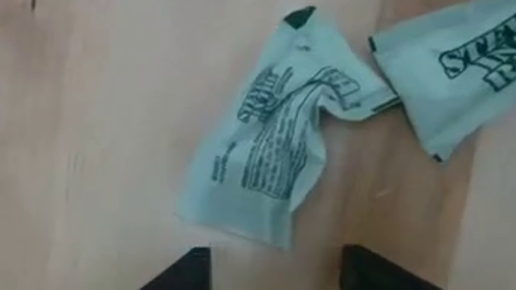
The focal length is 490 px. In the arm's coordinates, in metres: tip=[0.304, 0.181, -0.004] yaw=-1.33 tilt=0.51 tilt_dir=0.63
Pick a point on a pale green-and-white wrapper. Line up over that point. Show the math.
Pale green-and-white wrapper: at (261, 155)
Spot straight below the gripper: (281, 269)
Error right in the image ≈ -0.003 m
Error up in the image ≈ 0.024 m
Image right, in the arm's axes = (cos(yaw), sin(yaw)) = (cos(-1.33), sin(-1.33)) = (0.238, -0.971)
Image up, in the arm's axes = (-sin(yaw), cos(yaw)) = (0.971, 0.238)
Move = error right · image right + error up · image up = -0.003 · (0.238, -0.971) + 0.024 · (0.971, 0.238) = (0.023, 0.009) m
Goal = tip + move = (0.304, 0.181) + (0.023, 0.009) = (0.327, 0.190) m
Length of the move = √(0.023² + 0.009²) = 0.025 m
Lined up before moving (within 0.02 m)? 0.025 ≥ 0.02, so no
